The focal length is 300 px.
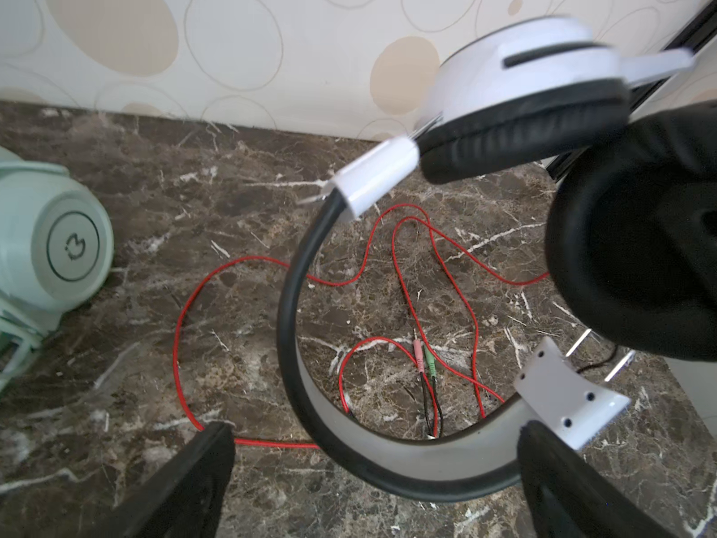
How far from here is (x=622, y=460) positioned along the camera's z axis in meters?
0.35

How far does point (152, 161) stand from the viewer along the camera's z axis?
36.3cm

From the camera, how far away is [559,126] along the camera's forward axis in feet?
0.38

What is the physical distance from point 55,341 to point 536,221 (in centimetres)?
64.2

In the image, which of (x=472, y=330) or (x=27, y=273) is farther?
(x=472, y=330)

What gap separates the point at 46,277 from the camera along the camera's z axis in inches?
8.71

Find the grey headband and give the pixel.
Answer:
[300,372]

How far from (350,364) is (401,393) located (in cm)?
6.2

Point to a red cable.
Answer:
[175,353]

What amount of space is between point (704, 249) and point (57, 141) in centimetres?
52.5

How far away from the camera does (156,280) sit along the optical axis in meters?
0.30

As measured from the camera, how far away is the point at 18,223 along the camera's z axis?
8.08 inches

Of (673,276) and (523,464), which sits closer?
(523,464)

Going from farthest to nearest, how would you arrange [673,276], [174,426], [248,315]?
[248,315]
[174,426]
[673,276]

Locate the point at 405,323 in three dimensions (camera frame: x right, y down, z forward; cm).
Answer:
(5.6, 6.0, 35.6)

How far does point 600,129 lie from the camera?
12.0cm

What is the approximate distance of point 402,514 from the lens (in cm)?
26.6

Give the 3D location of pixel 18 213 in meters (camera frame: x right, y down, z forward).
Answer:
(-0.219, -0.034, 0.206)

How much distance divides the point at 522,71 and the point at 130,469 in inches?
13.32
